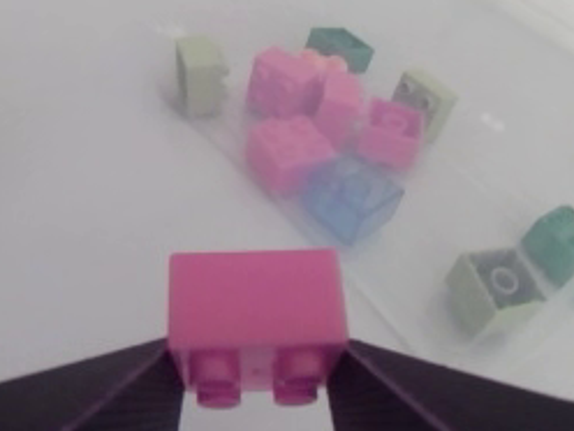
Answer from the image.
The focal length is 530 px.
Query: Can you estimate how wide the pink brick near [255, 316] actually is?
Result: roughly 3.1 cm
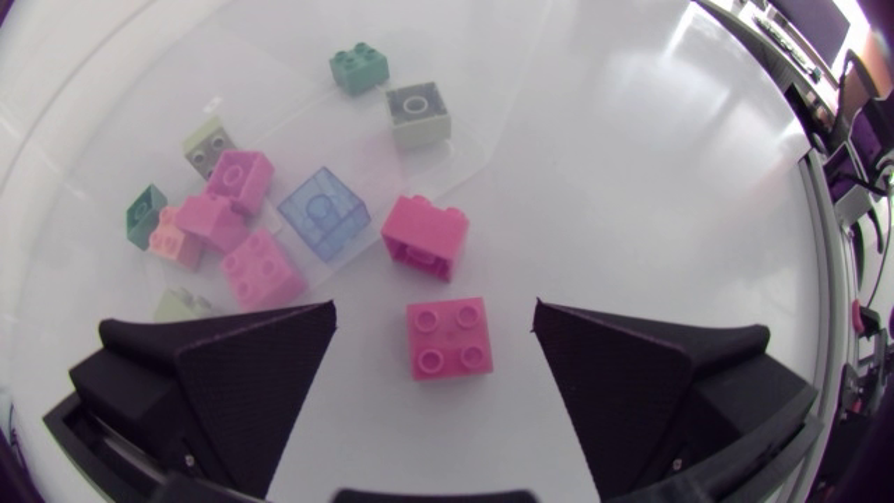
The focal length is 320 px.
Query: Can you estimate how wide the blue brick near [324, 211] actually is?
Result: roughly 3.2 cm
